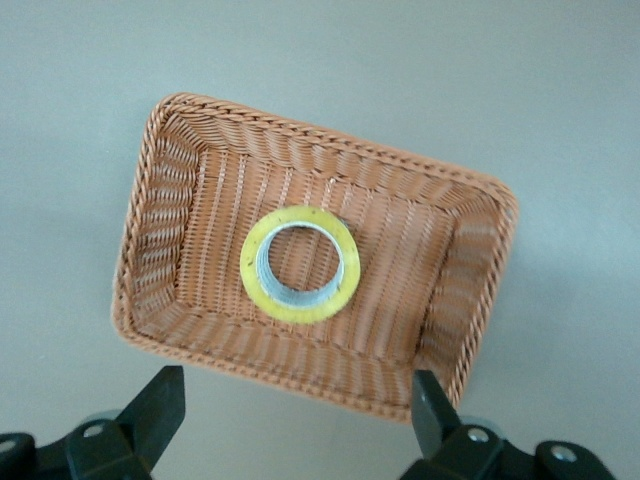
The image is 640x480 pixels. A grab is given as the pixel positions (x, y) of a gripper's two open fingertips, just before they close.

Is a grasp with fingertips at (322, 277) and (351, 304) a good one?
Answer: Yes

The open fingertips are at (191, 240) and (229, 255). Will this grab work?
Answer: No

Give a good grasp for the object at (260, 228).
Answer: [[242, 232], [279, 250]]

